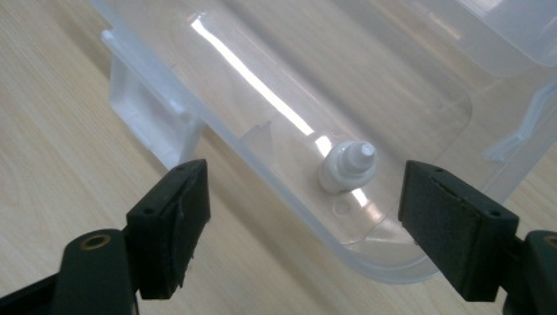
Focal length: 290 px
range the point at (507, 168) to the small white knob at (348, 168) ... 0.16 metres
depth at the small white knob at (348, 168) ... 0.16 metres
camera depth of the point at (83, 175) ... 0.23 metres
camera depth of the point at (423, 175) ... 0.09 metres
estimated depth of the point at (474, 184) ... 0.22 metres
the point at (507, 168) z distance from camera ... 0.23 metres
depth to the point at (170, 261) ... 0.07 metres
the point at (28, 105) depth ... 0.24 metres
